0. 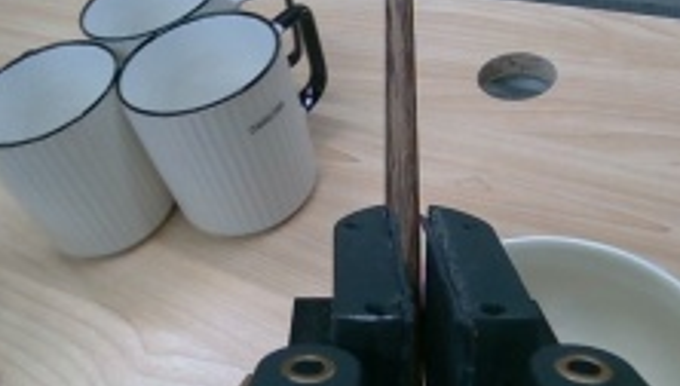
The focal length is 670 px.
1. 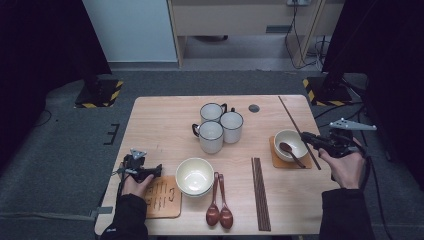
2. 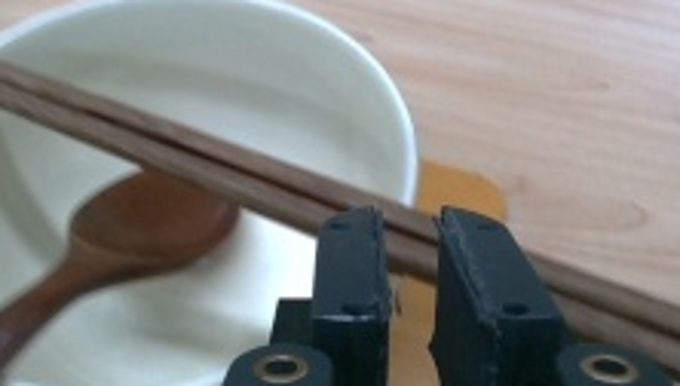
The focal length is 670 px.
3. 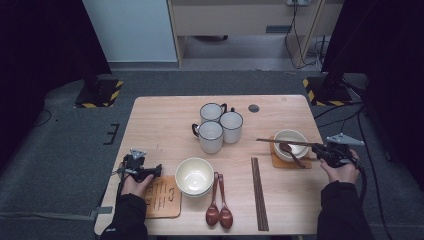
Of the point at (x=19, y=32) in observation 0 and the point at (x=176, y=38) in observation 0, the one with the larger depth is the point at (x=19, y=32) in observation 0.
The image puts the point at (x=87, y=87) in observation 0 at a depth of 39.0cm.
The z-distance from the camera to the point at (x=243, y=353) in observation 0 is 32.7cm.
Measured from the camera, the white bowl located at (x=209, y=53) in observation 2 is 19.8cm away.
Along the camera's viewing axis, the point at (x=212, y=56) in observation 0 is 37.7cm out.
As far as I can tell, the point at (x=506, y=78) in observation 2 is 27.1cm from the camera.
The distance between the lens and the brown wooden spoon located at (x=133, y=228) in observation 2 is 17.3cm.
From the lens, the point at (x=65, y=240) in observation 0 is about 37.7cm away.
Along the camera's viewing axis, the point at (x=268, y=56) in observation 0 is 35.8cm out.
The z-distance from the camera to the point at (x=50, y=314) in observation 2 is 13.1cm.
